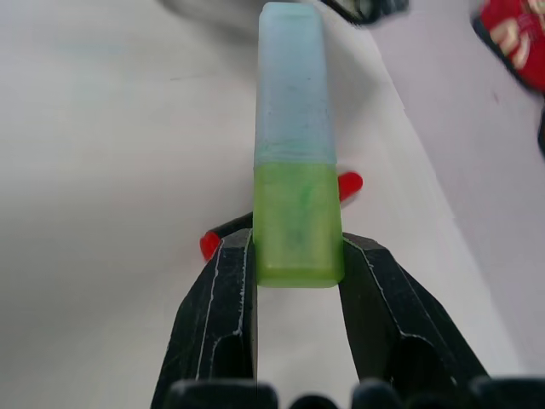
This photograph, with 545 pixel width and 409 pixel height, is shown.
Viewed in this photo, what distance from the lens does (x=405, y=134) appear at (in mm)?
342

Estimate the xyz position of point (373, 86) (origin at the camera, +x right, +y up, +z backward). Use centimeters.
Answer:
(10.7, 12.0, -34.0)

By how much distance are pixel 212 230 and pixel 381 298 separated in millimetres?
131

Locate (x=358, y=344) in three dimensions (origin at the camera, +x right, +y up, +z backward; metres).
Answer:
(0.020, -0.032, -0.075)

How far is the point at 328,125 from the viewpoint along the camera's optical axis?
108 mm

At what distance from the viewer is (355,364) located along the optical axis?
77 mm

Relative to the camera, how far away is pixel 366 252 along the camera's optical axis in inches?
3.10

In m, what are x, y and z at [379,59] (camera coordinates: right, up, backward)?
(0.123, 0.160, -0.368)

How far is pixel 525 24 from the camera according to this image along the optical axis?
46.2cm

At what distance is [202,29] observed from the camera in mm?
237

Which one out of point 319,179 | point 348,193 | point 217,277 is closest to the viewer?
point 217,277

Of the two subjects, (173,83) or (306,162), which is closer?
(306,162)

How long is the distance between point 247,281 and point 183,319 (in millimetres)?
14

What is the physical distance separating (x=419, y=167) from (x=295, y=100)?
26.6 cm

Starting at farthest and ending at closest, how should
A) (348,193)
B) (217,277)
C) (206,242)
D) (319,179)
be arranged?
(348,193) > (206,242) > (319,179) > (217,277)

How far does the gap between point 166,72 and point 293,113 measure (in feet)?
0.450

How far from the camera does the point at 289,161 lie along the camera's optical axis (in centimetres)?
10.0

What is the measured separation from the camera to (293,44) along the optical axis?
0.391ft

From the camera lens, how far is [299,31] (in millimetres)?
122

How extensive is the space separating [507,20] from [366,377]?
59.3 cm

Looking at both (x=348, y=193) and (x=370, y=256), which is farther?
(x=348, y=193)
